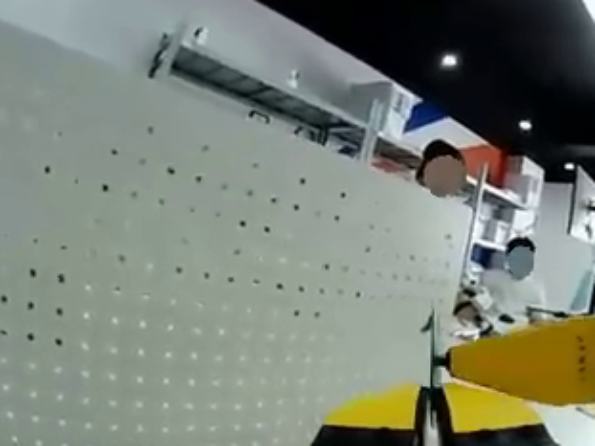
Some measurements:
Looking at this photo, is the pegboard seen at (148,263) or the point at (523,219) farther from where the picture was taken? Answer in a sentence. As for the pegboard seen at (148,263) and the point at (523,219), the farther away is the point at (523,219).
the depth at the point at (280,284)? Round it. Answer in a sentence. From the viewpoint of this photo, the point at (280,284) is 0.4 m away.
What is the distance between the camera and the point at (525,75)? Round it. Answer in a sentence. The estimated depth of the point at (525,75) from the camera is 3.3 m.
